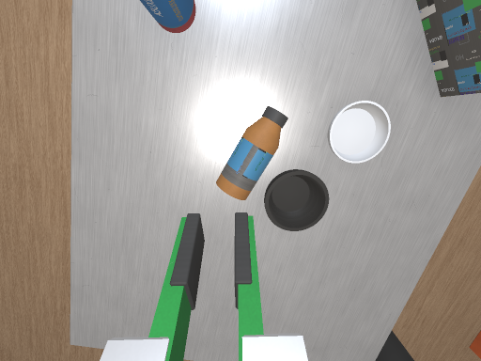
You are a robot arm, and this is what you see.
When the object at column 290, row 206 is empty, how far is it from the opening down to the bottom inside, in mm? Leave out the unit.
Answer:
32
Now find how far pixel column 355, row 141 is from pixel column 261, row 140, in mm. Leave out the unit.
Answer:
142
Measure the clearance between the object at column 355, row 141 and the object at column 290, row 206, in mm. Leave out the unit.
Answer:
39
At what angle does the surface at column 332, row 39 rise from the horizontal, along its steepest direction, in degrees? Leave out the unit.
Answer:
0
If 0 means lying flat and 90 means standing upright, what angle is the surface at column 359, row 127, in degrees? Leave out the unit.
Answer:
0
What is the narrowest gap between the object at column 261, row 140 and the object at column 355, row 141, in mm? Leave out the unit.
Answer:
58
